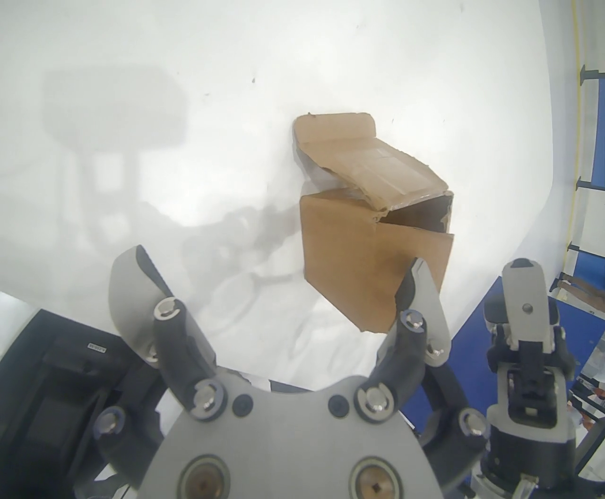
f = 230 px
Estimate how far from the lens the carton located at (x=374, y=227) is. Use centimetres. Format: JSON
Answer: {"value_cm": 12.3}
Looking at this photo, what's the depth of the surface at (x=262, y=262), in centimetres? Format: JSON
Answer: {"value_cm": 19.2}
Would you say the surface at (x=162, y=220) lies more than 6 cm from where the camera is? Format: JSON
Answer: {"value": true}
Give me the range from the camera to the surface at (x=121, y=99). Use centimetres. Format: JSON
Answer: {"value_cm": 11.6}
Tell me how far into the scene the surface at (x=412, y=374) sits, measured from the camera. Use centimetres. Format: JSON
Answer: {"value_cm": 7.0}
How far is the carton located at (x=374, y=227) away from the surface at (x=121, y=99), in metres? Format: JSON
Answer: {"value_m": 0.154}
